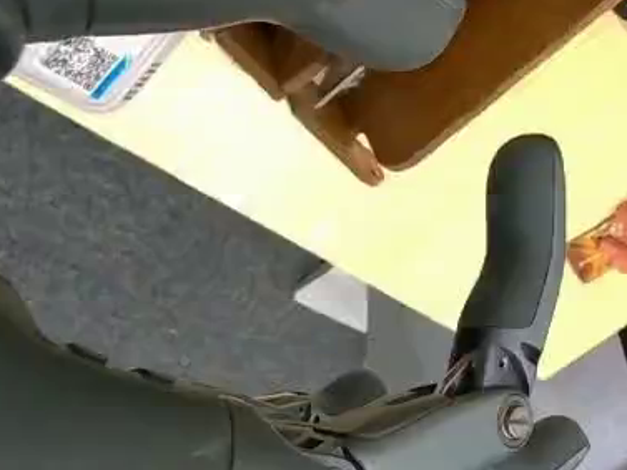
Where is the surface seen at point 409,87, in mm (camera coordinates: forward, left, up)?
(204, -28, 42)

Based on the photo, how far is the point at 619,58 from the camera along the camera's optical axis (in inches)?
14.42

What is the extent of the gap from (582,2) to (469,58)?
1.32 inches

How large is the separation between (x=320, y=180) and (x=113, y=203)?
1.023 meters

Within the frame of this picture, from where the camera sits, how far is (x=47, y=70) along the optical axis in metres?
0.282

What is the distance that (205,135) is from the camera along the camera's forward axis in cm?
35.1

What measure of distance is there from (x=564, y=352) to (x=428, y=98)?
0.446 meters

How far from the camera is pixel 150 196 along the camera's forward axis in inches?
53.50

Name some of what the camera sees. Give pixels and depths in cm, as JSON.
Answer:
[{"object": "card", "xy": [592, 253], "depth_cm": 48.6}]

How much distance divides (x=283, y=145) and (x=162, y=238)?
43.36 inches

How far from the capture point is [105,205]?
1.353 meters

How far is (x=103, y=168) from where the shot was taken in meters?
1.294

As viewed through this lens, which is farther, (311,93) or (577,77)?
(577,77)

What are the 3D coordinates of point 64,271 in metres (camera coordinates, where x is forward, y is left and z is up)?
(1.443, 0.448, -0.069)

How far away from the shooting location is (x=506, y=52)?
18.5 cm

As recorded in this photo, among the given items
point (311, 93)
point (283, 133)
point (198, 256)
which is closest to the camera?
point (311, 93)

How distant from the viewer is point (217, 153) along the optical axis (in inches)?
14.23

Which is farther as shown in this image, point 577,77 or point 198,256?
point 198,256
